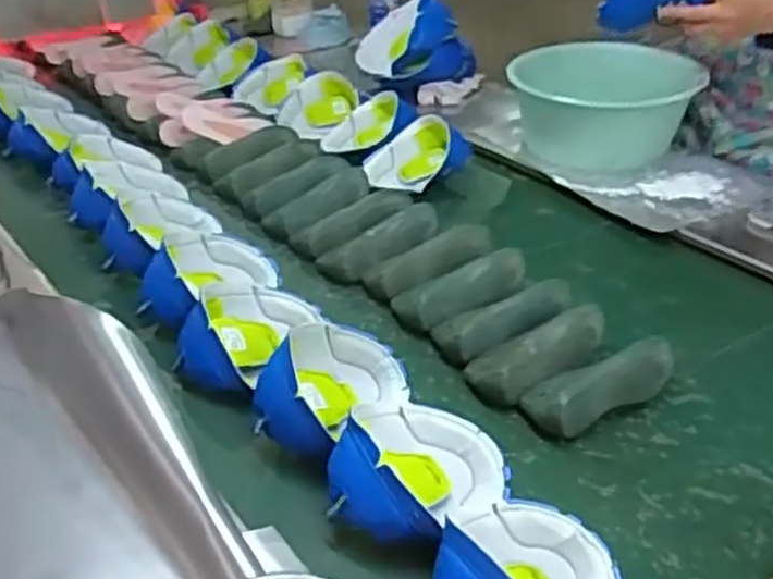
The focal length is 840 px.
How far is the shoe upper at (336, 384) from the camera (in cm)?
89.1
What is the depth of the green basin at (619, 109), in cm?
144.9
